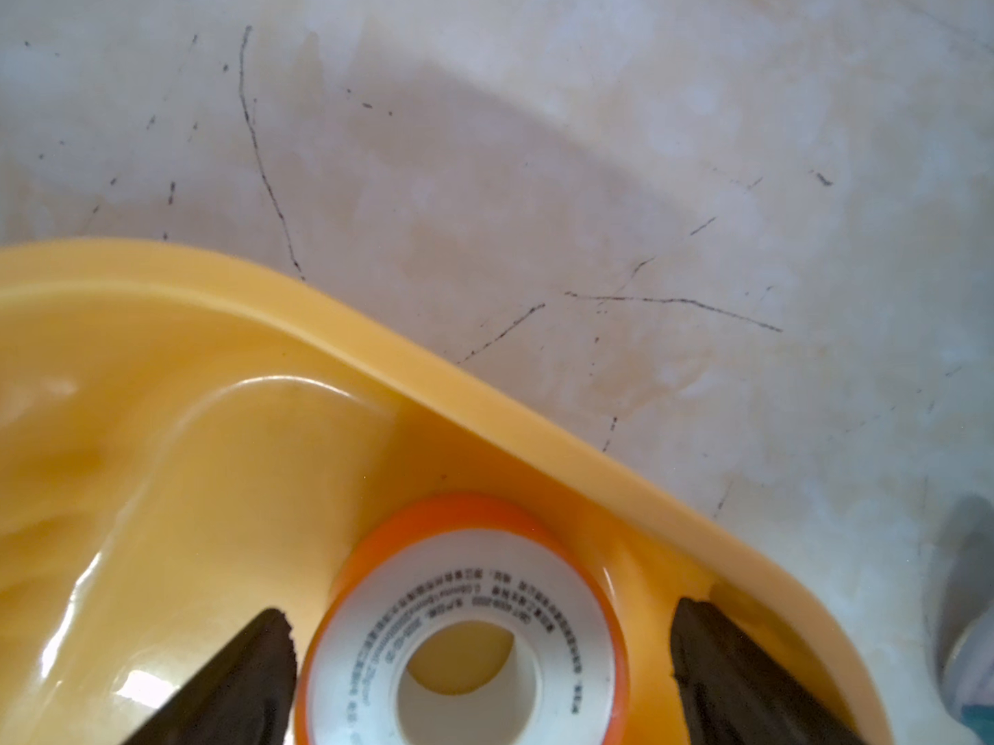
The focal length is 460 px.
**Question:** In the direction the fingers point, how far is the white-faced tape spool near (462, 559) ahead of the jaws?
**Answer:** Approx. 6 millimetres.

